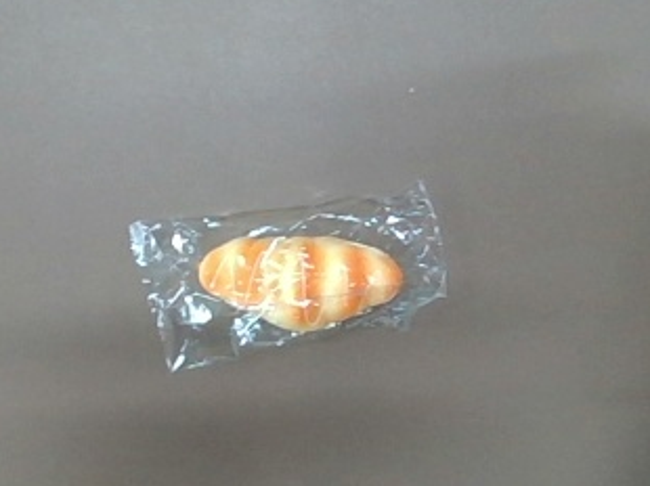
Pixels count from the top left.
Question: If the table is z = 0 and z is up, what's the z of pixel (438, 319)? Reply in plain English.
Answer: Relative to the table, the height of pixel (438, 319) is 0.000 m.

